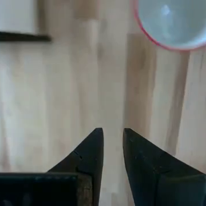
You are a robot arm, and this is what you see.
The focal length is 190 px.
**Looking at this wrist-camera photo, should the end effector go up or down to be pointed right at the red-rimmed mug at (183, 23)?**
up

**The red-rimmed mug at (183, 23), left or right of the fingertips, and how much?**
right: 63mm

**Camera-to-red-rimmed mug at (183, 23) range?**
around 160mm

